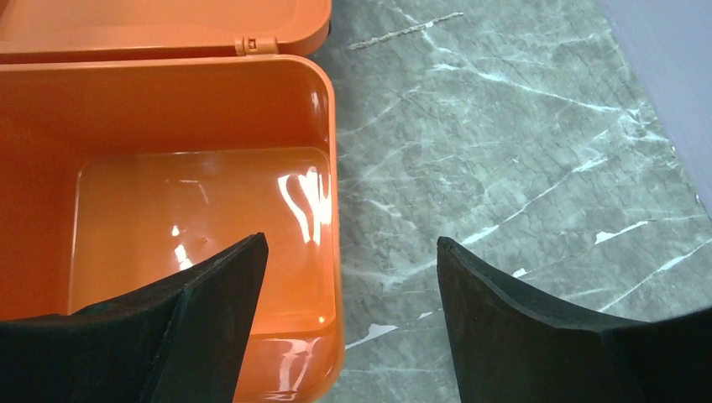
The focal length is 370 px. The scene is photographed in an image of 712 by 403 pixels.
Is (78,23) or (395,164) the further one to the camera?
(395,164)

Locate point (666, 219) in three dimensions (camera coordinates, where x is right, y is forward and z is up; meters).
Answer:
(0.247, 0.293, -0.016)

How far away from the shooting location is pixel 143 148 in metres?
0.28

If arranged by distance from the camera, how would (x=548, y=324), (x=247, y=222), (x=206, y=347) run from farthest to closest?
1. (x=247, y=222)
2. (x=206, y=347)
3. (x=548, y=324)

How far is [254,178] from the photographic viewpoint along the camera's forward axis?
0.947 feet

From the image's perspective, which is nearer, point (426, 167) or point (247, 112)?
point (247, 112)

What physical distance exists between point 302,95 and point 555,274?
23.3cm

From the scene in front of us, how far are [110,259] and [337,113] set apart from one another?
0.21 meters

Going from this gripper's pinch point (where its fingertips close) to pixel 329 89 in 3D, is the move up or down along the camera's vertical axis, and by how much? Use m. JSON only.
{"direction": "up", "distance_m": 0.071}

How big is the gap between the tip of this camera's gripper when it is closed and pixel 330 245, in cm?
13.5

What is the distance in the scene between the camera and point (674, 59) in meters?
0.30

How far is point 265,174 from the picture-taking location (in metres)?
0.29

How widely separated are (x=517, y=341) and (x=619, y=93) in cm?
32.7

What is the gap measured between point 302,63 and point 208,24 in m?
0.07

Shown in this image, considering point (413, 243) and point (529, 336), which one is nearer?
point (529, 336)

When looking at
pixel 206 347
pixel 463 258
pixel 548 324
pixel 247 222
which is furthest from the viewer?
pixel 247 222

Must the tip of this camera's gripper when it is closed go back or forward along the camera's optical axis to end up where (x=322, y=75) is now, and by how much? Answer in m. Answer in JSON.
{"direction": "forward", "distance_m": 0.025}

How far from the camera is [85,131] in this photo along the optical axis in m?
0.24

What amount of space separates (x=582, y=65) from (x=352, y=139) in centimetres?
21.0

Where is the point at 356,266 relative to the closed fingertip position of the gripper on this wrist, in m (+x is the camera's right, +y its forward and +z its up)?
(0.001, 0.133, -0.033)

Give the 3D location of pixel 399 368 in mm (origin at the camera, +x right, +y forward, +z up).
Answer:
(27, 272, -127)

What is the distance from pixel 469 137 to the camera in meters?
0.30

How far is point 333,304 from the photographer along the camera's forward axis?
0.903ft

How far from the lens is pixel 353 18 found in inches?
12.35

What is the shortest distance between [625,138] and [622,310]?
0.14 meters

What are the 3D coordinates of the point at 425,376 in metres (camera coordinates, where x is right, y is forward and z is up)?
(0.047, 0.271, -0.132)

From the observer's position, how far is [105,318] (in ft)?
0.22
